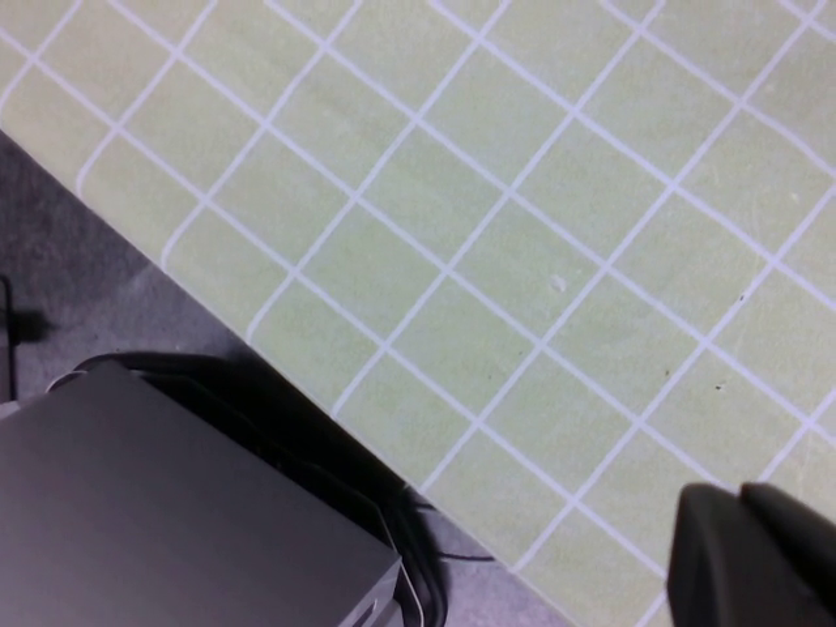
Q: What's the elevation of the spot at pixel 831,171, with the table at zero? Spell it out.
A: zero centimetres
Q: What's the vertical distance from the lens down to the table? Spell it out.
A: thirty-two centimetres
